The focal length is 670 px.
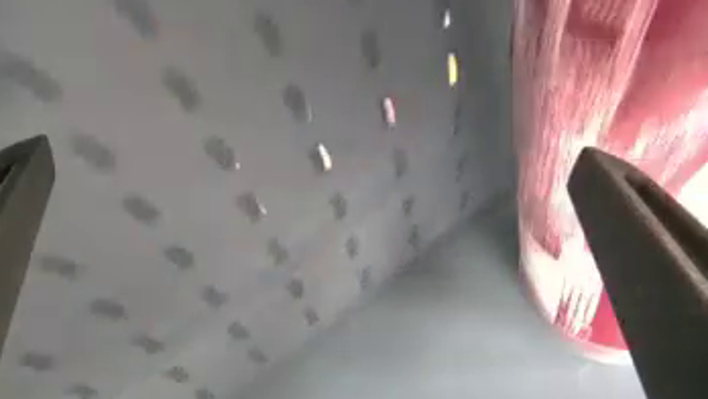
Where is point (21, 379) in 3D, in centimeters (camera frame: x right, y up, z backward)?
(-9.4, -5.1, -17.7)

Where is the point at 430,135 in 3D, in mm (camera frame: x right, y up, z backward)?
(25, 21, -229)

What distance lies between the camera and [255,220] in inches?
7.67

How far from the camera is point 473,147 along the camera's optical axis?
256 millimetres

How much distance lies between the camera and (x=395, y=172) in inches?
9.03

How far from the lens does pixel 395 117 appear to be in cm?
20.8

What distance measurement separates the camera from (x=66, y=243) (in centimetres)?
15.5

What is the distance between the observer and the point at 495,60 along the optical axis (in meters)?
0.227

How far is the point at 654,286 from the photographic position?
0.354ft

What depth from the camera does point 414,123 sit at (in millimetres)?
217

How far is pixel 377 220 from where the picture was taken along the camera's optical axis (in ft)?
0.797
